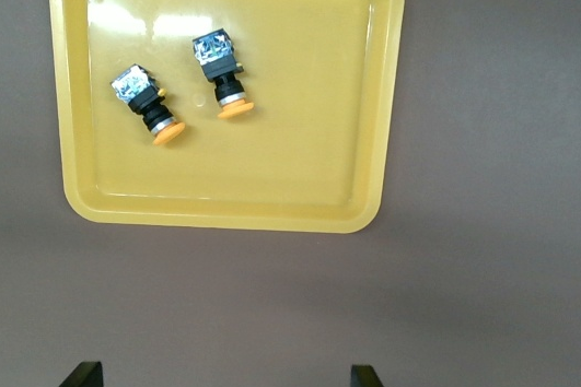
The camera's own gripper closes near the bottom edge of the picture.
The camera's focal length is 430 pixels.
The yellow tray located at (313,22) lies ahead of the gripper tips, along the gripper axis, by 0.288 meters.
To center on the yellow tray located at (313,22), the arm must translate right.
